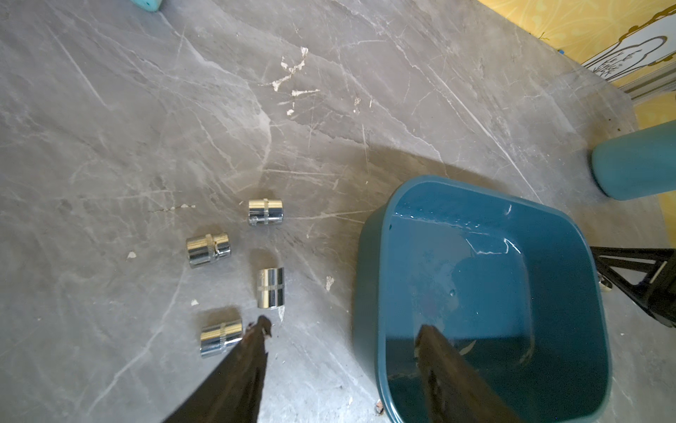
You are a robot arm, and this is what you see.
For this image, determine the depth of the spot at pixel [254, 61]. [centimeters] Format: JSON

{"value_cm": 21.5}

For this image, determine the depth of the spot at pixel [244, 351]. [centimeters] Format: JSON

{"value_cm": 7.7}

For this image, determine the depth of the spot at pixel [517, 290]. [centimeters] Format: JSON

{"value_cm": 27.0}

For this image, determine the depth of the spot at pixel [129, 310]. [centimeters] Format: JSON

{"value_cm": 15.0}

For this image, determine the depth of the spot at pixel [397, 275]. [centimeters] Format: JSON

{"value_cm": 21.9}

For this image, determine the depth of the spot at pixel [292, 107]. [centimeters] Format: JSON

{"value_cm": 22.1}

